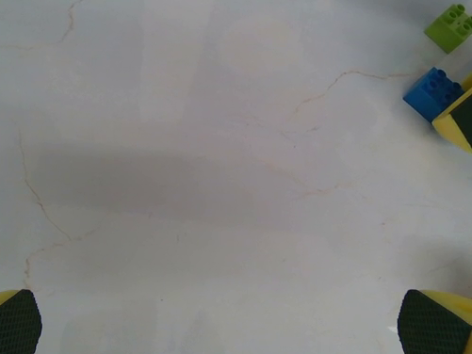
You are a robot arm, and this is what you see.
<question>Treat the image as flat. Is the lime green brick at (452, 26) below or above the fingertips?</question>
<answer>In the image, the lime green brick at (452, 26) is above the fingertips.</answer>
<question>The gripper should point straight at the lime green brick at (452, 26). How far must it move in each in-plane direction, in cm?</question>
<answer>Just 21.3 centimetres to the right and 4.6 centimetres up.</answer>
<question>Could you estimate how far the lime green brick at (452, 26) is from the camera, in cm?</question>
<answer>About 33.1 centimetres.</answer>
